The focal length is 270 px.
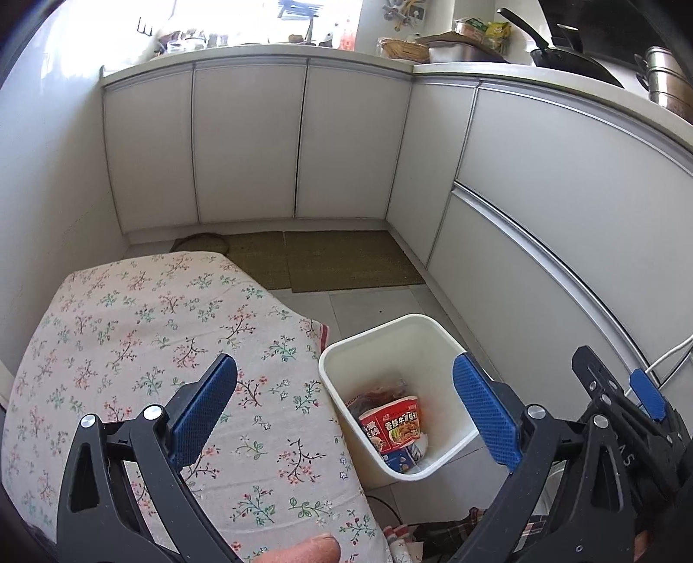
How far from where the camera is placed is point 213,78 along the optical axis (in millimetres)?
608

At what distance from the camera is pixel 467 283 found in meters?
0.672

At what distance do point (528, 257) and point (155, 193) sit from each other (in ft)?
3.973

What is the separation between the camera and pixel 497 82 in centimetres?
43.4

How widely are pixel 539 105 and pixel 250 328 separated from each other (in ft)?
2.298

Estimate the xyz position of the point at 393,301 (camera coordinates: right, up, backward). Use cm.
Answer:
(15.3, -6.0, -86.3)

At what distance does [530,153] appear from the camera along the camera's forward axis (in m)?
0.413

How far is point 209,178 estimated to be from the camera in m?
0.841

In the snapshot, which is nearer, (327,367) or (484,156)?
(327,367)

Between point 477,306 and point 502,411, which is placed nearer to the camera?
point 502,411

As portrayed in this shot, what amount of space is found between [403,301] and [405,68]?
0.860 metres

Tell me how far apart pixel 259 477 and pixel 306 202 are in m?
0.961

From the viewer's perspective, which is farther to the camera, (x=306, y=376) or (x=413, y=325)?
(x=413, y=325)

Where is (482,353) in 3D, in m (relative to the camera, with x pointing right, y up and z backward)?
(0.372, -0.192, -0.645)

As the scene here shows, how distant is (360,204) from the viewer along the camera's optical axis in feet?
3.551

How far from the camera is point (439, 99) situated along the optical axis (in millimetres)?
662

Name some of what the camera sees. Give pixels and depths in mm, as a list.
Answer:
- white bin (377,338): 411 mm
- red noodle packet (392,427): 406 mm
- brown mat (347,260): 1003 mm

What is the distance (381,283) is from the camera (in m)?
0.926
